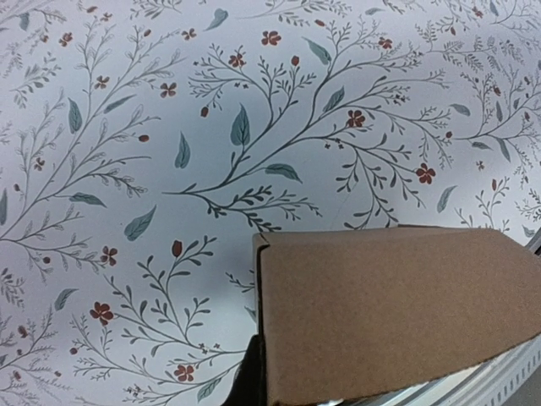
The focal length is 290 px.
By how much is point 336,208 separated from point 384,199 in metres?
0.04

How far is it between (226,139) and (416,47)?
0.20 metres

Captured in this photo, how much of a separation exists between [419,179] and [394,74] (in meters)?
0.09

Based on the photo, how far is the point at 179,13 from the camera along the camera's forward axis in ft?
0.69

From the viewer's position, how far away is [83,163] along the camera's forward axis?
0.19 meters

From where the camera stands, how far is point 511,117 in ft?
0.75

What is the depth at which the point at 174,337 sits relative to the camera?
7.33 inches

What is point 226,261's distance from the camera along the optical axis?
0.638ft

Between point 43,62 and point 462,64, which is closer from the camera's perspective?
point 43,62

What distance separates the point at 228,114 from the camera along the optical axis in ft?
0.67

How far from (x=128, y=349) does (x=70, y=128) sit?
0.599 feet

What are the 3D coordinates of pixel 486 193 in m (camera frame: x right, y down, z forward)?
(0.203, -0.005, 0.216)

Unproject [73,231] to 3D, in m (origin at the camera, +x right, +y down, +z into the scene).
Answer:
(-0.151, 0.025, 0.188)

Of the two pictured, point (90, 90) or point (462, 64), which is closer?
point (90, 90)

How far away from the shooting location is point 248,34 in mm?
212

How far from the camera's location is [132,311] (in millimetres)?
186
